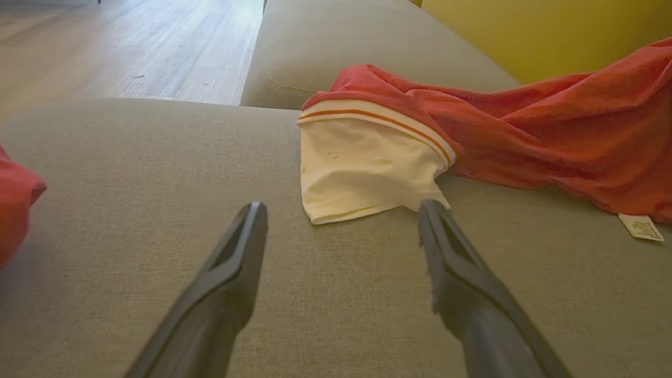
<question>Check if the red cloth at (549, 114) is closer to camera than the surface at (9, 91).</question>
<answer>Yes.</answer>
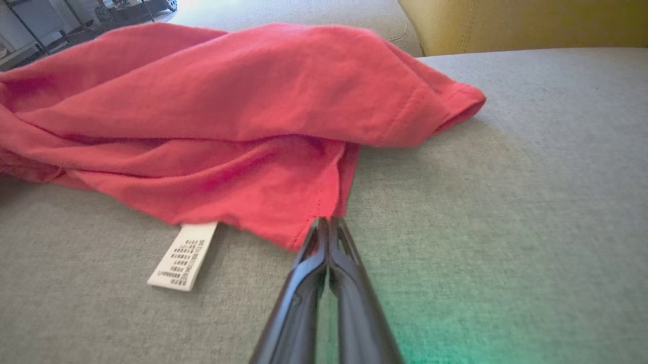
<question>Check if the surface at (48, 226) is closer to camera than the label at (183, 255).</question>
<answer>No.</answer>
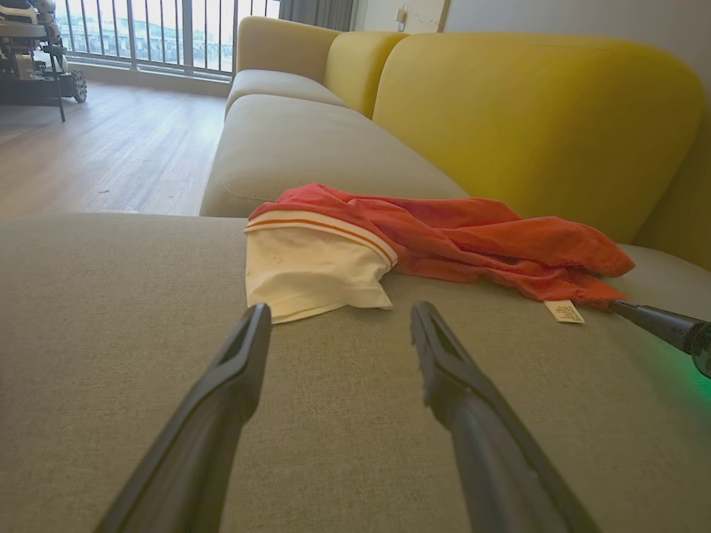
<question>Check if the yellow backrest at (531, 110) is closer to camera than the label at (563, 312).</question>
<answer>No.</answer>
